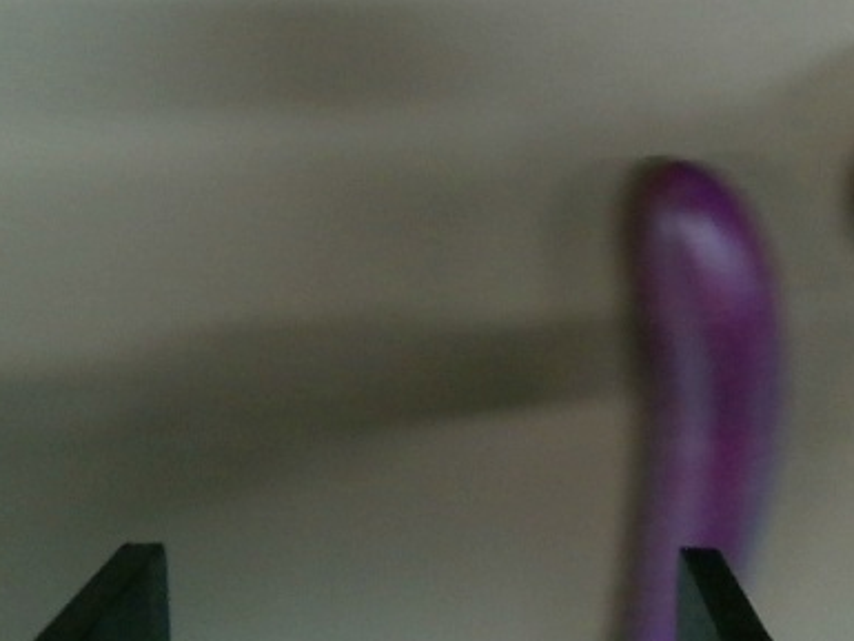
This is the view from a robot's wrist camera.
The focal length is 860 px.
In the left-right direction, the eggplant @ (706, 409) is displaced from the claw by 0.073 m to the right.
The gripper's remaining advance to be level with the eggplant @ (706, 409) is 0.075 m.
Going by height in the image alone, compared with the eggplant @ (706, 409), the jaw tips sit lower.
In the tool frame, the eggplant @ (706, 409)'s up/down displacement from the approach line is 0.009 m up.
